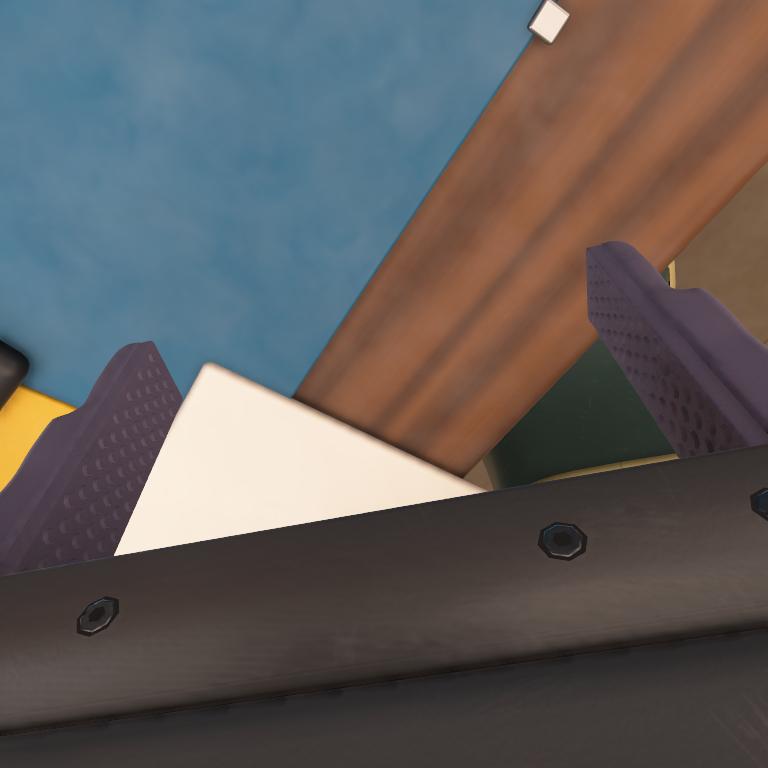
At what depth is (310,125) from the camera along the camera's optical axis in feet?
0.955

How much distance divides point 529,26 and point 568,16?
0.69 inches

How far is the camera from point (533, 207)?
1.056ft

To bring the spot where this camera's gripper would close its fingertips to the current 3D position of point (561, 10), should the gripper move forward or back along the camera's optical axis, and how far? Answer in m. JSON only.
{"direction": "forward", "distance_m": 0.111}

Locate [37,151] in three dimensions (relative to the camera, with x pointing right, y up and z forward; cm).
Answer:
(-17.5, 11.8, 29.6)

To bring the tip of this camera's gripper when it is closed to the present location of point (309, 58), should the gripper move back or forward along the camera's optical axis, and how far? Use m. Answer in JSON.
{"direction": "forward", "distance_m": 0.122}

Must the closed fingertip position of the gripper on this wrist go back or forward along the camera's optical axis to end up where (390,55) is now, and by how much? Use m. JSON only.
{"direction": "forward", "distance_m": 0.122}

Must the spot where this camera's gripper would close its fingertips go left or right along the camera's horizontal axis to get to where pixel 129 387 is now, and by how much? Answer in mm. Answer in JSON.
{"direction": "left", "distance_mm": 56}

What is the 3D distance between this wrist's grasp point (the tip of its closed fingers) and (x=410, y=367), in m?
0.229

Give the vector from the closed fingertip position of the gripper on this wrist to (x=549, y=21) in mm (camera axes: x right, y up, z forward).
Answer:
(79, 150, 113)

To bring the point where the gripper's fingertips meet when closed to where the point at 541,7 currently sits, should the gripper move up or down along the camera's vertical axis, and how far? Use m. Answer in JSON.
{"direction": "up", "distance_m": 0.155}

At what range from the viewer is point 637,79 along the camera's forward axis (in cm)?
28.7

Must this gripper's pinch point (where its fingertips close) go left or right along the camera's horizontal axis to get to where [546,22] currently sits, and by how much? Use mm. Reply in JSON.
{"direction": "right", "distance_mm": 78}

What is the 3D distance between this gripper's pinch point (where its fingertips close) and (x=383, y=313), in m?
0.207

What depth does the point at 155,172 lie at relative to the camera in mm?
303

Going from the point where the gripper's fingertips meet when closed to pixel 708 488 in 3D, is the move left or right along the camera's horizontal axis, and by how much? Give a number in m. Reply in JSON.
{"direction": "right", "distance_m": 0.037}

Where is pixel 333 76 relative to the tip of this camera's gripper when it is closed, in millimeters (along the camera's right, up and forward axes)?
(-20, 132, 127)

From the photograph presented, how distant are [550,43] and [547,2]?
0.054ft

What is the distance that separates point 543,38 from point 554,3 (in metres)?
0.014

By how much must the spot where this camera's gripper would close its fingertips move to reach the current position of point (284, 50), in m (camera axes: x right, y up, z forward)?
(-0.043, 0.141, 0.120)
